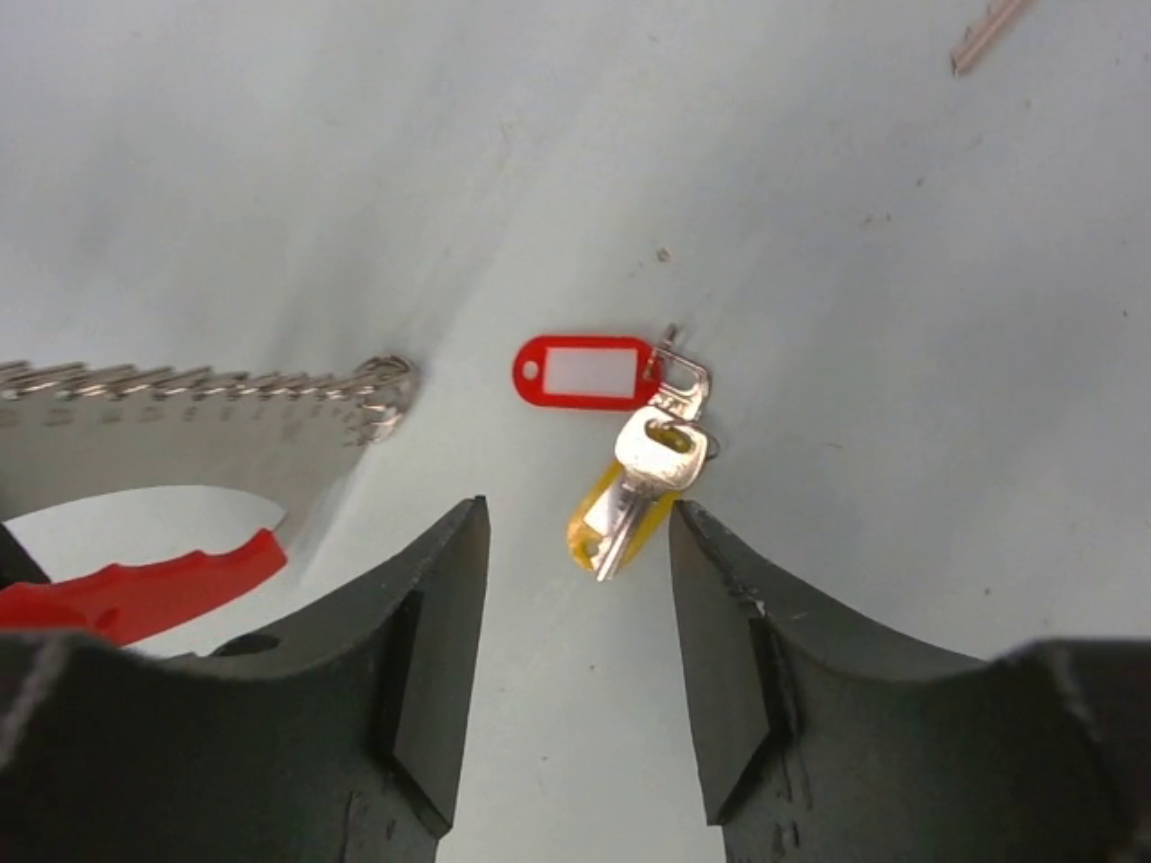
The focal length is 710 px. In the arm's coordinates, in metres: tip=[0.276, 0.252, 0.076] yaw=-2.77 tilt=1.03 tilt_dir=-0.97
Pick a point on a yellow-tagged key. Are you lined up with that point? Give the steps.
Yellow-tagged key: pixel (646, 464)
Spot straight below the gripper: (653, 512)
Error right in the picture ≈ -0.001 m
Error up in the picture ≈ 0.013 m
Picture right, in the arm's axes = (cos(yaw), sin(yaw)) = (cos(-2.77), sin(-2.77)) = (-0.932, -0.363)
Picture up, in the arm's axes = (-sin(yaw), cos(yaw)) = (0.363, -0.932)
Move = error right * picture right + error up * picture up = -0.001 * (-0.932, -0.363) + 0.013 * (0.363, -0.932) = (0.006, -0.012) m
Target = tip + move = (0.276, 0.252) + (0.006, -0.012) = (0.282, 0.240) m
Length of the move = sqrt(0.006^2 + (-0.012)^2) = 0.013 m
Lined up (within 0.02 m)? 0.013 < 0.02, so yes
